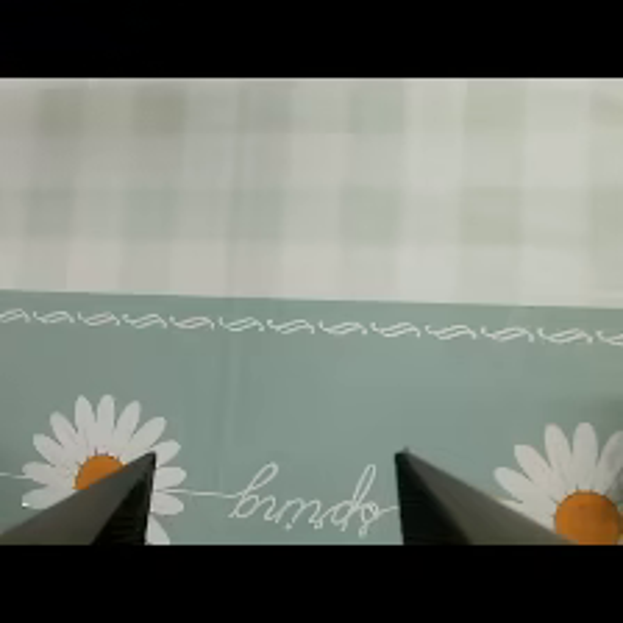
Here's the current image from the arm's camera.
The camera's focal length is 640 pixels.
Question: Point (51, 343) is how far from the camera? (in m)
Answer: Its depth is about 0.472 m.

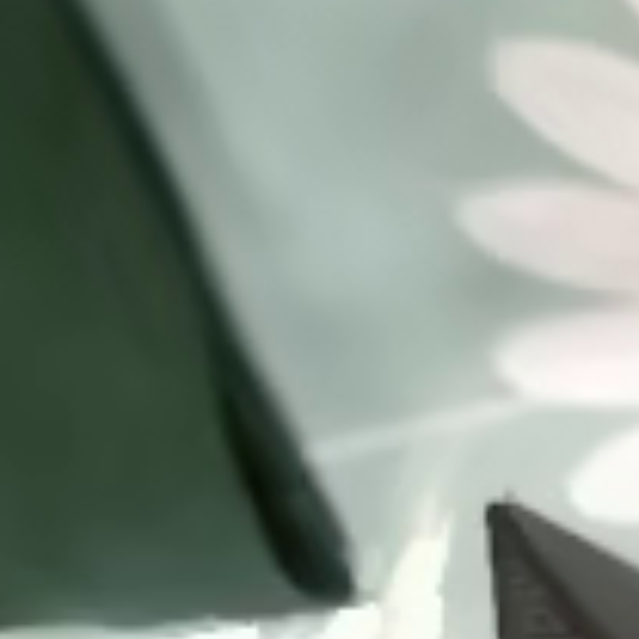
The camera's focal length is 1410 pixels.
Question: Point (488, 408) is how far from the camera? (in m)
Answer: Its depth is about 0.204 m.

